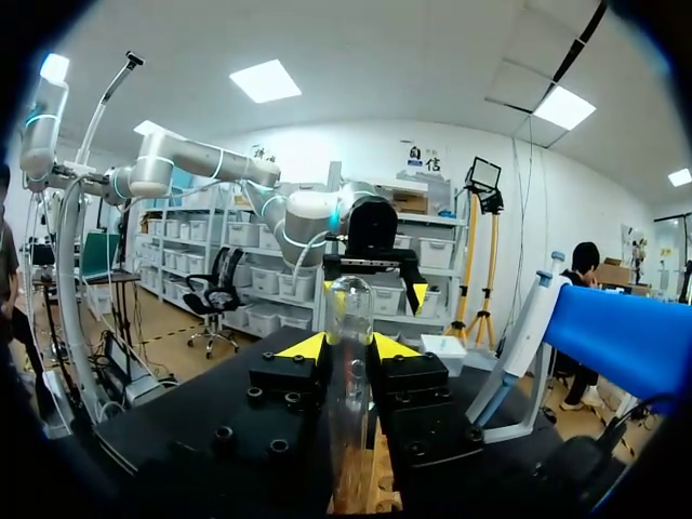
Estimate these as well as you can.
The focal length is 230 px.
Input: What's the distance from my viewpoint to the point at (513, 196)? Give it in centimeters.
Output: 204.1 centimeters
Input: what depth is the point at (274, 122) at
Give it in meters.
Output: 2.613 meters
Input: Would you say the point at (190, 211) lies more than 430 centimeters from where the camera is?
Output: No
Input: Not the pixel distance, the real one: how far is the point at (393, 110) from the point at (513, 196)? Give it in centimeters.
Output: 166.6 centimeters
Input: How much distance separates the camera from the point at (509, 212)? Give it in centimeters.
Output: 204.6 centimeters
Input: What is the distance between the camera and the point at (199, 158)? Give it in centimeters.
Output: 49.7 centimeters
